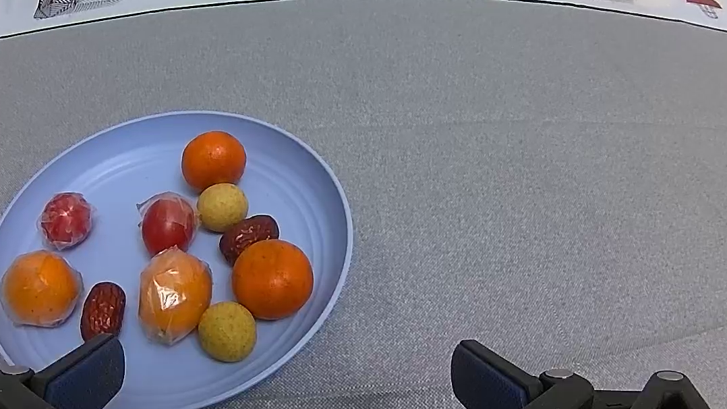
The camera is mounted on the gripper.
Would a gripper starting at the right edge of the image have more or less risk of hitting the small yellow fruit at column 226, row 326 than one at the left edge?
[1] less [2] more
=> 1
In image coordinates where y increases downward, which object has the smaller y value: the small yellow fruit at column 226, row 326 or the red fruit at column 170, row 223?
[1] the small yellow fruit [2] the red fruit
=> 2
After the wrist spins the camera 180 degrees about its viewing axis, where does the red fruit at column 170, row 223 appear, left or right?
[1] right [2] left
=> 1
